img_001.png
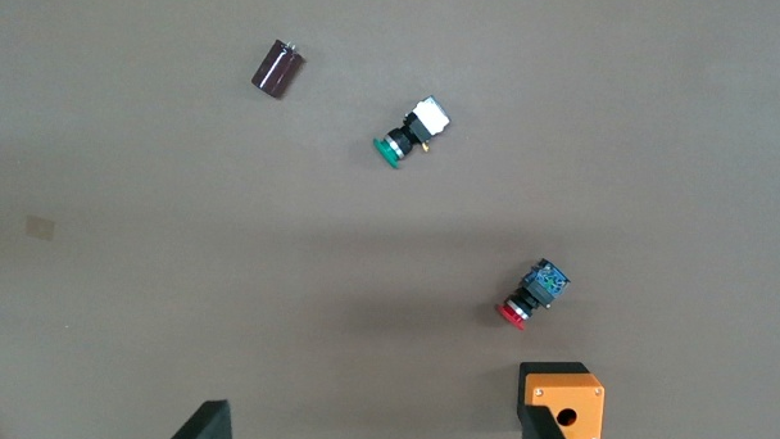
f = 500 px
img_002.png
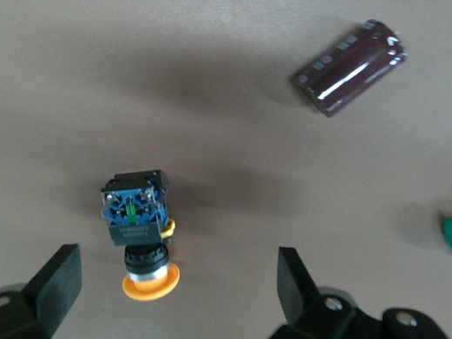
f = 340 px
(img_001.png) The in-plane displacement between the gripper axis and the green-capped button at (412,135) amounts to 0.013 m to the right and 0.120 m up.
